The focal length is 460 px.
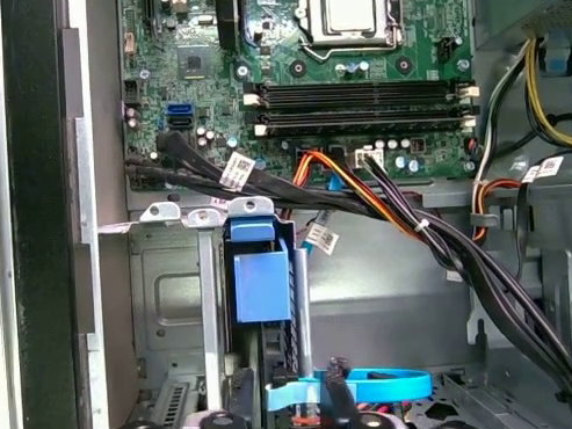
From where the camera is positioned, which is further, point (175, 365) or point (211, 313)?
point (175, 365)

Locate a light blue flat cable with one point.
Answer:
(377, 386)

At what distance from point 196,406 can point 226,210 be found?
15.9 centimetres

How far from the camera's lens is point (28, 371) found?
0.150 m

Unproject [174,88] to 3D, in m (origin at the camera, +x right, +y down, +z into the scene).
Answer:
(-0.076, -0.086, 0.308)

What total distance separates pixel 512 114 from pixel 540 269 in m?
0.116

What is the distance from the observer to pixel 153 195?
0.314 m

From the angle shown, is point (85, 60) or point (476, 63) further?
point (476, 63)

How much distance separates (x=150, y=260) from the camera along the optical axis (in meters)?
0.322

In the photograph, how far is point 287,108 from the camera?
1.012ft

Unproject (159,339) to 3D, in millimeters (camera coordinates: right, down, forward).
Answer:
(-90, 88, 321)

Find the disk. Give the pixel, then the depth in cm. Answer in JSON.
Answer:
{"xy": [261, 286], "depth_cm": 17.6}

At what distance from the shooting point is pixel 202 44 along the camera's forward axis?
12.21 inches

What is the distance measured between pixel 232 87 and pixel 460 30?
6.63 inches

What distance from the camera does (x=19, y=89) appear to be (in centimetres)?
14.9

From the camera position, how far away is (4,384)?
1.032ft

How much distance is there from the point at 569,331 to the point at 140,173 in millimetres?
251

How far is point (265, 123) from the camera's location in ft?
0.988

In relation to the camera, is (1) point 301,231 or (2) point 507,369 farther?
(2) point 507,369
